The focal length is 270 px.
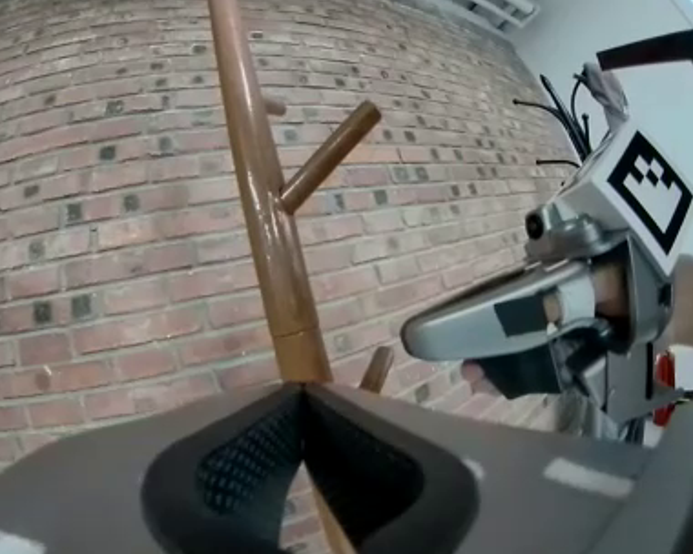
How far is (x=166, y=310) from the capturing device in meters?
0.412

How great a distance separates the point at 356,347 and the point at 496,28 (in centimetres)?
230.4

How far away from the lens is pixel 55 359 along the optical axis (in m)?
0.309

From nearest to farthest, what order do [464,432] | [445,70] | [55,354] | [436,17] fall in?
[464,432]
[55,354]
[445,70]
[436,17]

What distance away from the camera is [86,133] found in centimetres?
36.3

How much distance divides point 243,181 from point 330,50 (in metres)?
0.786

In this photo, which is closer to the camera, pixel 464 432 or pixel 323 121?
pixel 464 432

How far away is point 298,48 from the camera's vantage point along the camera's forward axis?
0.618 metres

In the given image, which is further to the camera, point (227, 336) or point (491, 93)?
point (491, 93)

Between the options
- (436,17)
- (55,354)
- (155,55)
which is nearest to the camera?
(55,354)

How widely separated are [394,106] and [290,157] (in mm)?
401

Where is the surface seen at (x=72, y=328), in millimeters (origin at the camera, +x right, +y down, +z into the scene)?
(-458, 102, 331)

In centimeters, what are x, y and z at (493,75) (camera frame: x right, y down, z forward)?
(76.2, -96.5, 110.4)

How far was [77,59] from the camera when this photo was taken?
34.6 centimetres

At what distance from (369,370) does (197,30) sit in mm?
875

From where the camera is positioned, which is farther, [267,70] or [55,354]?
[267,70]

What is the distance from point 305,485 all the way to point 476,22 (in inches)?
90.56

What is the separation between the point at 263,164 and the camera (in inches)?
6.83

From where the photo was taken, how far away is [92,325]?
13.74 inches

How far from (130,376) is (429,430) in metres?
0.501

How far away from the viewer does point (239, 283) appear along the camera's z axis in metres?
0.476

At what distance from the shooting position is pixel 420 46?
877mm

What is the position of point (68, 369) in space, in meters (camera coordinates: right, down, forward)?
(-0.460, 0.172, 0.319)
